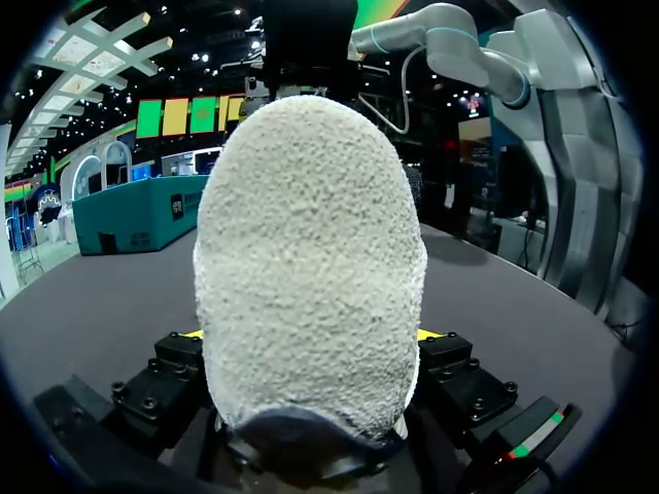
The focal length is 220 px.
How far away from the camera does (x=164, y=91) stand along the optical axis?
319.8 cm

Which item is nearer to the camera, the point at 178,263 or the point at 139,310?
the point at 139,310

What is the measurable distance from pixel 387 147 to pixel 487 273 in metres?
0.292

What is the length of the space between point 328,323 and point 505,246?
1253mm

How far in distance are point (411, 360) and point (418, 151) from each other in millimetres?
3081

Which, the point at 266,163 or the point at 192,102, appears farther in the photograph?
the point at 192,102

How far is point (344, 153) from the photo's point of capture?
55 mm

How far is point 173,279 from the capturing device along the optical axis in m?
0.235

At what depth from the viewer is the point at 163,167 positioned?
3.853 m

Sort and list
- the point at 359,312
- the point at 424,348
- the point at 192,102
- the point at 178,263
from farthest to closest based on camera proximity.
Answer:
1. the point at 192,102
2. the point at 178,263
3. the point at 424,348
4. the point at 359,312

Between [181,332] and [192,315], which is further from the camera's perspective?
[192,315]

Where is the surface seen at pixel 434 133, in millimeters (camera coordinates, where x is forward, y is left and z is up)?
(2496, -1605, 1593)

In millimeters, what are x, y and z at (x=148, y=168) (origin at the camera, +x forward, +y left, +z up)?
(3745, 4099, 1837)

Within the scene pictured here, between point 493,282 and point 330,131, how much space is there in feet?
0.934

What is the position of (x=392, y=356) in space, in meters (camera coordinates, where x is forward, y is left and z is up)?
(0.053, -0.020, -0.031)

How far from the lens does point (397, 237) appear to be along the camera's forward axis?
0.058 metres

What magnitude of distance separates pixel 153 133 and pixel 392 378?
591.7 cm

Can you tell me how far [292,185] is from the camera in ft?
0.175

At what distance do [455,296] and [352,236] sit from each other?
0.203 metres

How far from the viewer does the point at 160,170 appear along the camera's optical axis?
12.639 ft

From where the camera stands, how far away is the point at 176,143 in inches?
148.65

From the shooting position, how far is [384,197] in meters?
0.057

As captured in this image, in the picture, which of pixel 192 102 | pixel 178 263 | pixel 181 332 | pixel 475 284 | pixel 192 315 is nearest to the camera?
pixel 181 332
